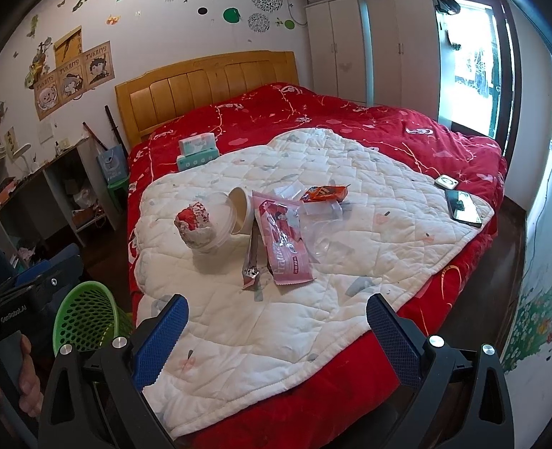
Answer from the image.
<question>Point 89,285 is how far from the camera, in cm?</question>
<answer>39.4 cm.</answer>
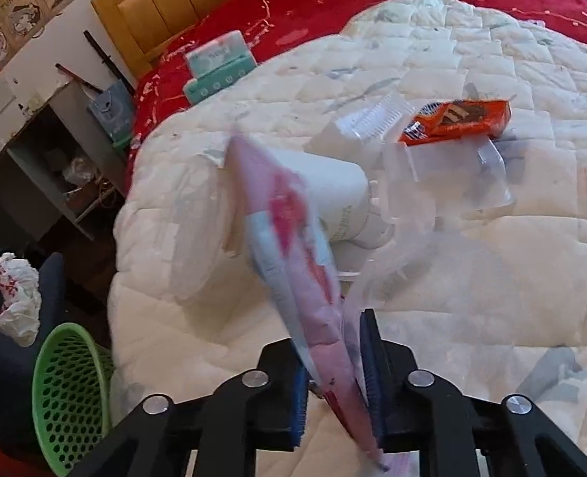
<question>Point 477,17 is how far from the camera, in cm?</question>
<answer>44.1 cm.</answer>
